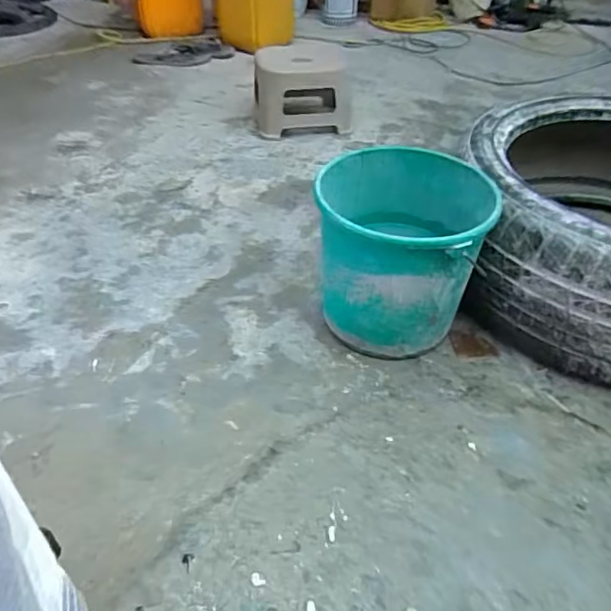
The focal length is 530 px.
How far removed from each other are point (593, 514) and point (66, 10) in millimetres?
2702

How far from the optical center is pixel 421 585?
0.616 metres

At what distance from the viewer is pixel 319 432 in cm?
78.5

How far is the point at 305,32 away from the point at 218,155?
1.372 metres

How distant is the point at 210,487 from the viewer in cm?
71.7

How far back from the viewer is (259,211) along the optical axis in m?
1.247

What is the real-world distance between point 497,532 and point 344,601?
0.698 feet

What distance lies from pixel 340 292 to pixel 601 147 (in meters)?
0.802

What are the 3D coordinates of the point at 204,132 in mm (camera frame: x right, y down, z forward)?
(-294, -502, 1576)

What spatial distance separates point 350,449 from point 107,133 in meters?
1.192

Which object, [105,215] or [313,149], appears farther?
[313,149]

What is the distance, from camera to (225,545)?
2.163ft

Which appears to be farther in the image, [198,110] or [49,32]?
[49,32]

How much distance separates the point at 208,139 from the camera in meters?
1.521

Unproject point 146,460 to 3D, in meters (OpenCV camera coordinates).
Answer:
(-0.225, 0.218, 0.747)

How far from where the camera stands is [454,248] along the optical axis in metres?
0.715

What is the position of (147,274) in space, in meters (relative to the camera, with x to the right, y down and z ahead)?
(-0.313, -0.060, 1.065)

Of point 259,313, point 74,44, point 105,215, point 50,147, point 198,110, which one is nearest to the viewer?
point 259,313

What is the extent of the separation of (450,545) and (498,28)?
2.294 meters

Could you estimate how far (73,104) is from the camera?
1.771 meters

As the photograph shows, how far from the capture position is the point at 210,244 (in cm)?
115.6

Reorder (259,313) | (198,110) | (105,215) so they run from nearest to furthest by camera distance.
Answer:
1. (259,313)
2. (105,215)
3. (198,110)

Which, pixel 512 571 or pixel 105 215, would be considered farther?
pixel 105 215
